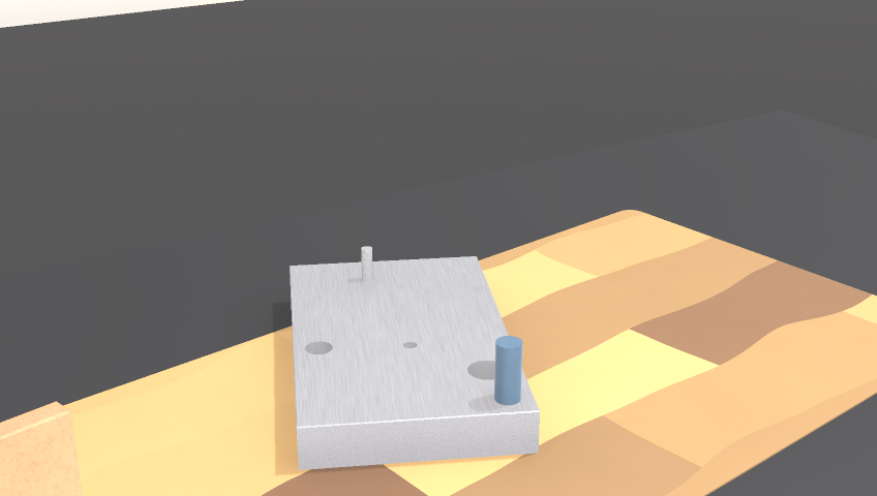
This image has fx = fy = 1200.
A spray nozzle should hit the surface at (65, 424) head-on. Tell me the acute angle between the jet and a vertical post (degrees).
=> 90
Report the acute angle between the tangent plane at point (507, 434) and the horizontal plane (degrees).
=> 90
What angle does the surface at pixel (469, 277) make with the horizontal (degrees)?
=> 0
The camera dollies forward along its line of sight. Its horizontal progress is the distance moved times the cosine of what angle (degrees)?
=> 23
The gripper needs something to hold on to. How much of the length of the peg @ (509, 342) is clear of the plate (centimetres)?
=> 2.8
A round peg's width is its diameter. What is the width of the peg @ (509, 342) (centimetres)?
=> 1.2
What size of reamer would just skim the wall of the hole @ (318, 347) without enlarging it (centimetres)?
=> 1.3
